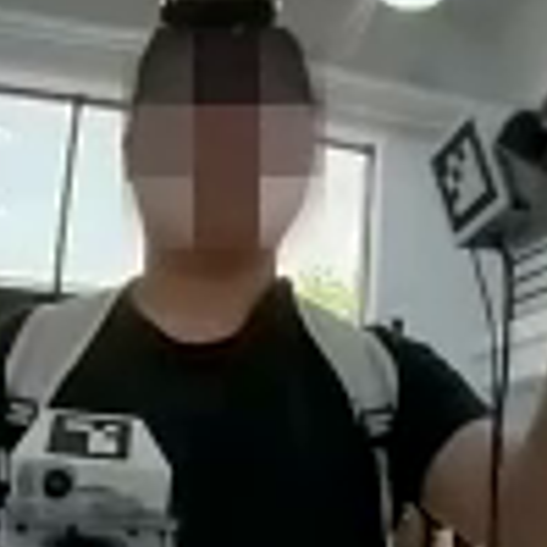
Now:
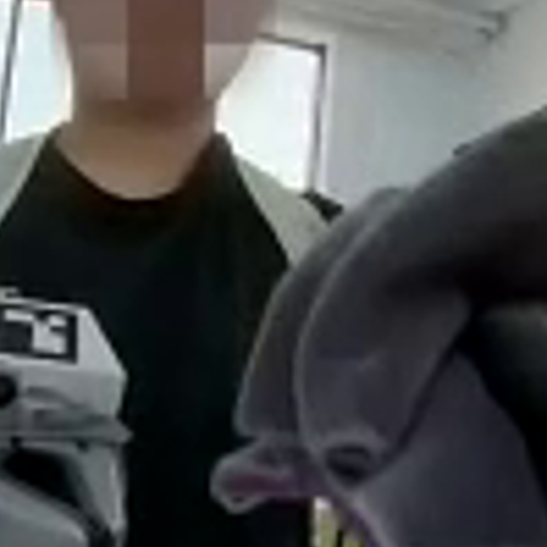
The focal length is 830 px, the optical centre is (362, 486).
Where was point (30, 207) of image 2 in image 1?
[103, 351]
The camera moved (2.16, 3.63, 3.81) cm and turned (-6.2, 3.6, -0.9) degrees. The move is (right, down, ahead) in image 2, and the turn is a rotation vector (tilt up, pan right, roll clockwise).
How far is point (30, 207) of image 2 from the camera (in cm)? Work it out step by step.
In image 1: (103, 351)
Lens distortion: too large to triangulate
Depth by eye ≈ 64.0 cm
